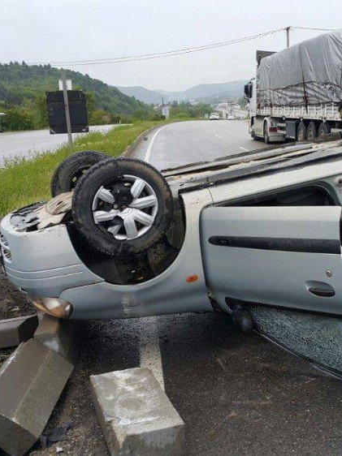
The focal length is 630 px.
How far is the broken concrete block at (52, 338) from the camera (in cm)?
374.8
